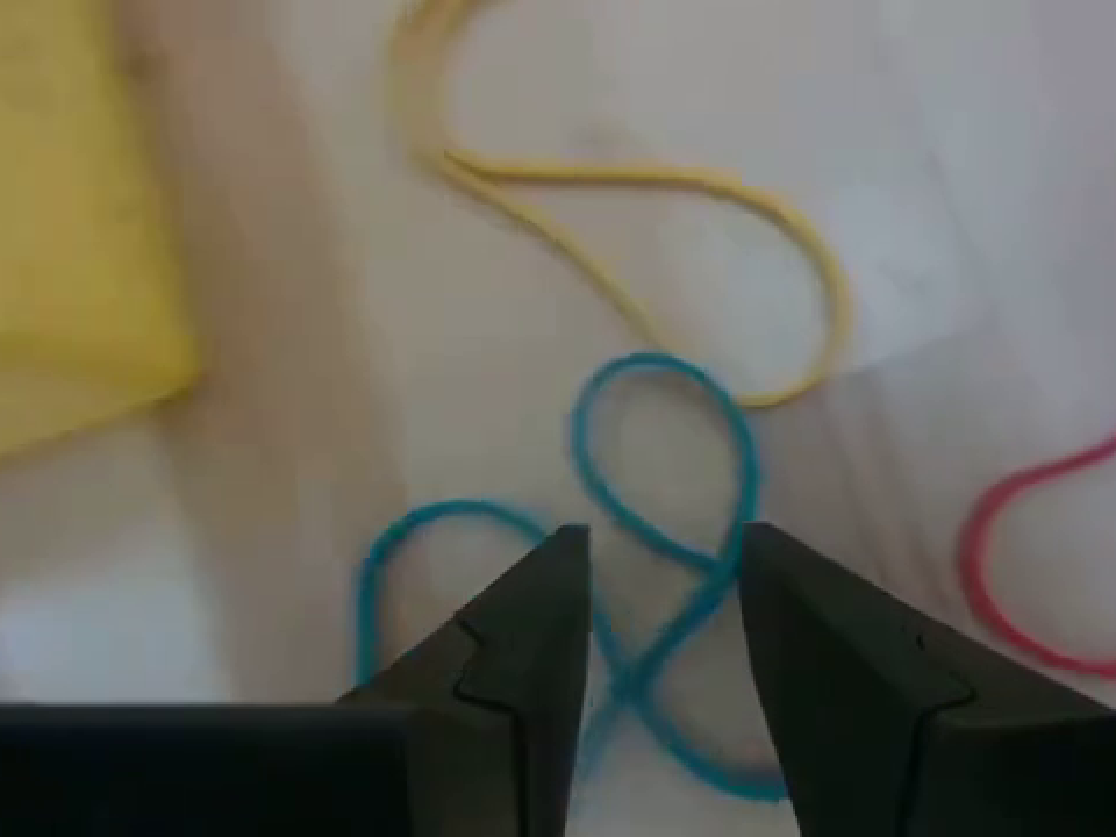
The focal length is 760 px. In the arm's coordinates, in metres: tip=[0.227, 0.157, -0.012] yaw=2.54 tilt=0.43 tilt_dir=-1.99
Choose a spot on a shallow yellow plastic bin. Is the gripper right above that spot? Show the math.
Shallow yellow plastic bin: pixel (5, 210)
Going straight down, the gripper lands at: (668, 549)
Offset right in the image ≈ -0.067 m
Offset up in the image ≈ 0.037 m
Image right, in the arm's axes = (cos(yaw), sin(yaw)) = (cos(2.54), sin(2.54)) = (-0.824, 0.566)
Image up, in the arm's axes = (-sin(yaw), cos(yaw)) = (-0.566, -0.824)
Move = offset right * image right + offset up * image up = -0.067 * (-0.824, 0.566) + 0.037 * (-0.566, -0.824) = (0.034, -0.068) m
New position = tip + move = (0.227, 0.157) + (0.034, -0.068) = (0.261, 0.089) m
Length of the move = sqrt(0.034^2 + (-0.068)^2) = 0.076 m
Lined up (within 0.02 m)? 0.076 >= 0.02, so no
